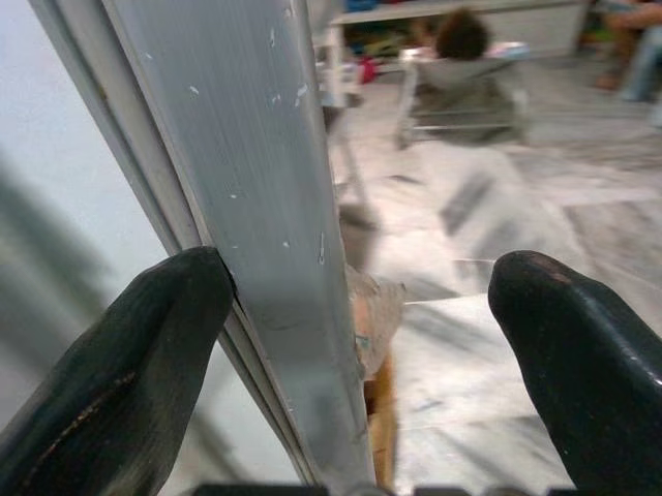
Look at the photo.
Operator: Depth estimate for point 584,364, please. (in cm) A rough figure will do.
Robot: approx. 7 cm
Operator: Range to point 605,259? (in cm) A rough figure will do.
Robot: approx. 112 cm
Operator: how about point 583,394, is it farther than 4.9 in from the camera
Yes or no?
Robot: no
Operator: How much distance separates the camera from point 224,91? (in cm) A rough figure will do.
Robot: approx. 7 cm
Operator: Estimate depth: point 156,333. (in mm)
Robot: approx. 65 mm
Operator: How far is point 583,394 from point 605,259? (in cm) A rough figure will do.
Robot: approx. 125 cm
